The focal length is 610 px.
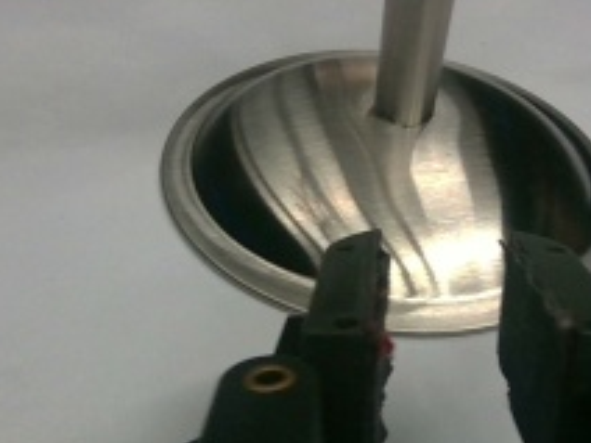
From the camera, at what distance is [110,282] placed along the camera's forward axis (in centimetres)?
16.2

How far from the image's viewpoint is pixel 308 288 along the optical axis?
0.507ft

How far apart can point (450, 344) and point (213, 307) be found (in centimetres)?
6.0

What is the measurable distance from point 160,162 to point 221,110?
31 mm

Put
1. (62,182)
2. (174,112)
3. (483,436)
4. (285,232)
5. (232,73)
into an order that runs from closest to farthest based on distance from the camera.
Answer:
1. (483,436)
2. (285,232)
3. (62,182)
4. (174,112)
5. (232,73)

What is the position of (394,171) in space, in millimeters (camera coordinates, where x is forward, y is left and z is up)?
(188, -31, 16)

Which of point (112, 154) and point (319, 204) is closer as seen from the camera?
point (319, 204)

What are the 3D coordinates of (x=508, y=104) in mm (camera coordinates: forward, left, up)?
(215, -78, 43)

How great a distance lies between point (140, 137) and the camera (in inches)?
8.29

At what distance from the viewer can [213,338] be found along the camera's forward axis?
0.485ft

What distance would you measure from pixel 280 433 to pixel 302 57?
0.679ft

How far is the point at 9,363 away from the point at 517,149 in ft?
0.519

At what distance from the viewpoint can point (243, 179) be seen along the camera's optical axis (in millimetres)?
187

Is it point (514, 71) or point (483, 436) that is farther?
point (514, 71)

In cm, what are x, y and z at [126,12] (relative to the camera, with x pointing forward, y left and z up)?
(28.2, 7.1, 9.0)

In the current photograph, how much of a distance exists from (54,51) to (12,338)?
0.462ft

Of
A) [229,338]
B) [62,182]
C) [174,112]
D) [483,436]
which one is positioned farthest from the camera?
[174,112]

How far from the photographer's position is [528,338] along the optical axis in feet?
0.262

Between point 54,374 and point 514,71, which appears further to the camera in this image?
point 514,71

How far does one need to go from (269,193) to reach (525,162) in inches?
3.31

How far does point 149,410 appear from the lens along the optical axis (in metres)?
0.134

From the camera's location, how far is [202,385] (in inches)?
5.44

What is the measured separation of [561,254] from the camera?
87mm
